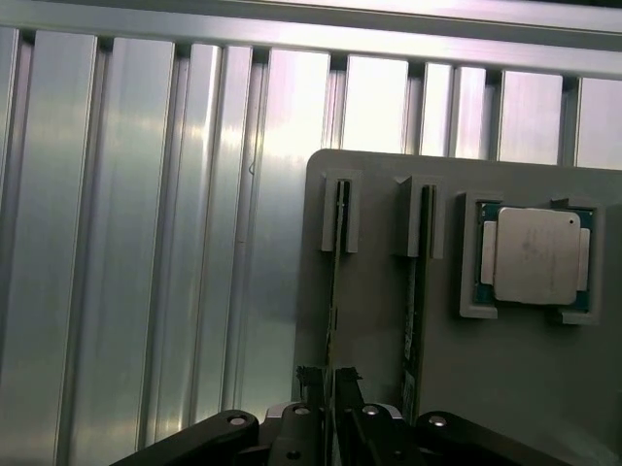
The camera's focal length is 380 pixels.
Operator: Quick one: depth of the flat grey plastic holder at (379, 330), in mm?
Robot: 182 mm
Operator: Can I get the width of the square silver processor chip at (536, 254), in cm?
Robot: 3.8 cm
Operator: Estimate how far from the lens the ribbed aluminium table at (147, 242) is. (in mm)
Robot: 190 mm
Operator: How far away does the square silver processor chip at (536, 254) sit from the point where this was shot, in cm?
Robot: 17.1 cm
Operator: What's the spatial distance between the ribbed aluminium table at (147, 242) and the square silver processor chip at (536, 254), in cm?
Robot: 18.4 cm
